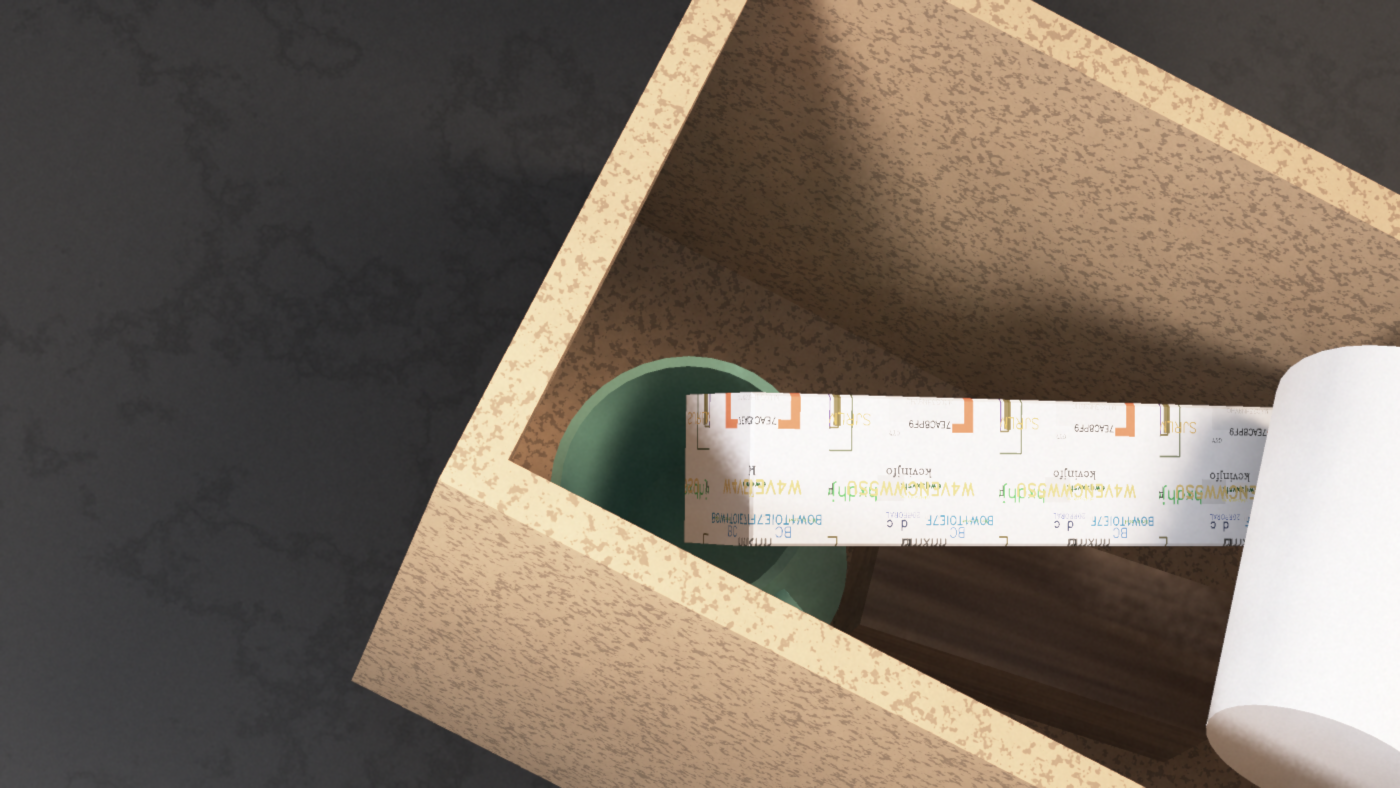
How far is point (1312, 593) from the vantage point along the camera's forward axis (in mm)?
726

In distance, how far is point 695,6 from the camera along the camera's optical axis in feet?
2.40

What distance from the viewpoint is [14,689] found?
2.807 feet

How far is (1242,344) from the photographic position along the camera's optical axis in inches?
33.19

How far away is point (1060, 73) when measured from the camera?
757 mm

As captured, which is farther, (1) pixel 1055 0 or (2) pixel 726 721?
(1) pixel 1055 0

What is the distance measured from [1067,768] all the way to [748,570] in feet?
0.68

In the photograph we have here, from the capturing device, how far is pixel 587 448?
81.5 cm

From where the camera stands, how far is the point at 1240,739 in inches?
29.22

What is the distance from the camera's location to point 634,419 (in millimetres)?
830

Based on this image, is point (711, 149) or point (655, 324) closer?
point (711, 149)

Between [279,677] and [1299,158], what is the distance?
35.4cm

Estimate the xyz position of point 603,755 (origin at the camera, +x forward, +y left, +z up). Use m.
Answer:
(0.828, 0.029, -0.108)

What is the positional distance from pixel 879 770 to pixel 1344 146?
0.40 meters

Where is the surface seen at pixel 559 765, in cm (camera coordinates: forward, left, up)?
(86.0, 4.4, -11.5)
